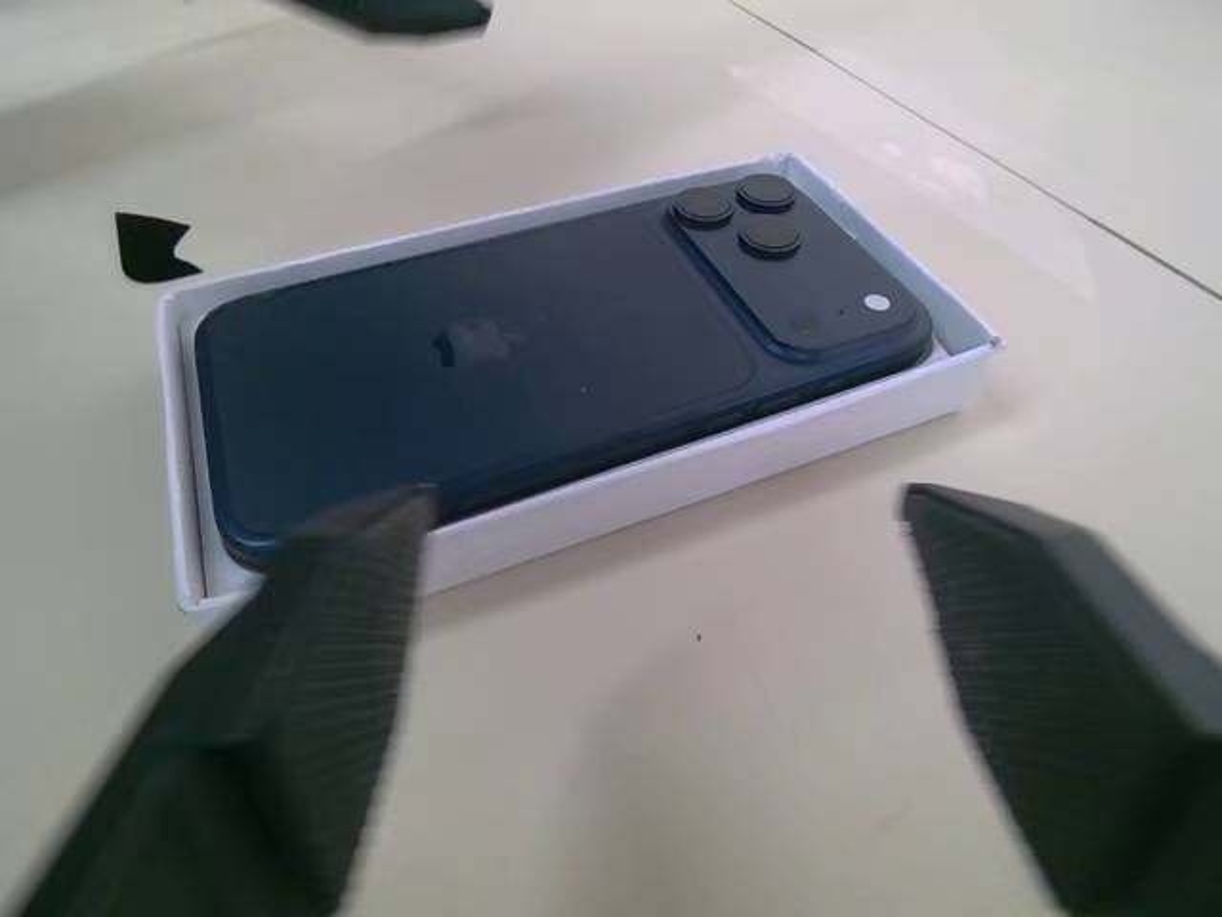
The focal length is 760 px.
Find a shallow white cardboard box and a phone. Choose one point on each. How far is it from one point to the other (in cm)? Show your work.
Shallow white cardboard box: pixel (600, 505), depth ≈ 16.2 cm
Phone: pixel (499, 371), depth ≈ 17.4 cm
Gap across the image ≈ 3.8 cm
Depth gap = 17.4 − 16.2 = 1.2 cm
Straight-line distance = √(gap across the image² + depth gap²) = √(3.8² + 1.2²) = 4.0 cm
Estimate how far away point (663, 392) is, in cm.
17.0
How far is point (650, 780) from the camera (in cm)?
13.4
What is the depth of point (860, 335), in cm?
18.2
